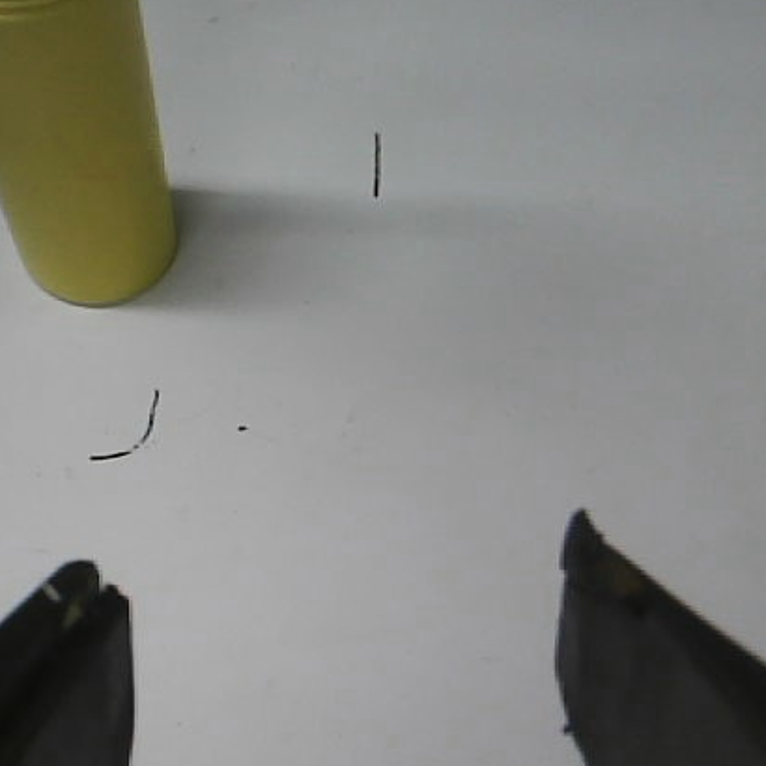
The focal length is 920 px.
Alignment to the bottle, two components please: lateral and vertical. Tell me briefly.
Just 8.4 cm to the left and 4.9 cm up.
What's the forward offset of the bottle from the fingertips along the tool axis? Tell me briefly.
18.6 cm in the pointing direction.
